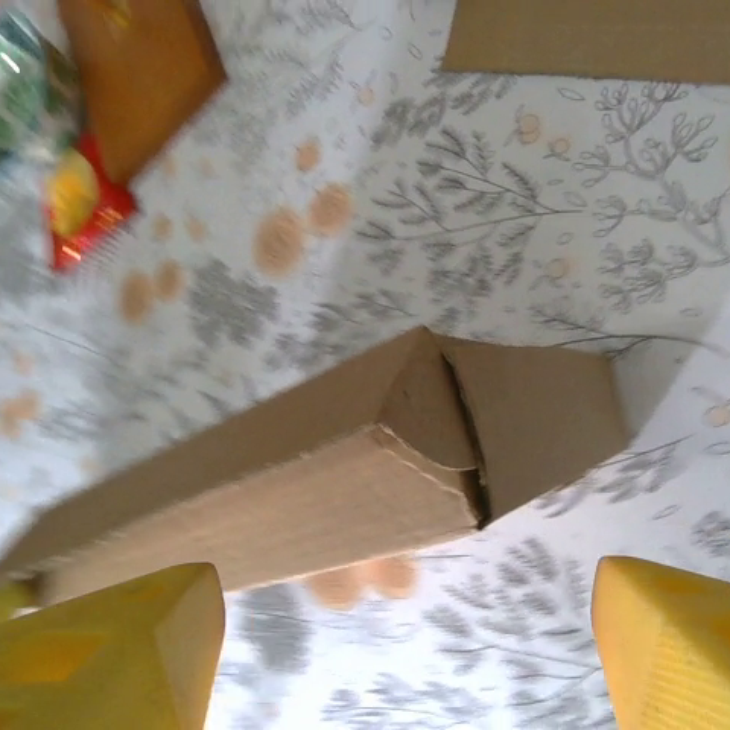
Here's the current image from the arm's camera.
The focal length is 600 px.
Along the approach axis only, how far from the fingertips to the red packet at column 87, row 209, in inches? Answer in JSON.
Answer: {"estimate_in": 15.1}
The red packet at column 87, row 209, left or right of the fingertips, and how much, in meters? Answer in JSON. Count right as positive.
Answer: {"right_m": -0.235}
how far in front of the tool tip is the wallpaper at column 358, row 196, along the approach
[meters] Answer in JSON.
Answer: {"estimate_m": 0.264}
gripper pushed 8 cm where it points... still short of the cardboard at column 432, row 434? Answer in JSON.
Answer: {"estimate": false}
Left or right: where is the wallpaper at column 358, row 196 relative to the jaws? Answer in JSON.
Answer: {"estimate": "left"}
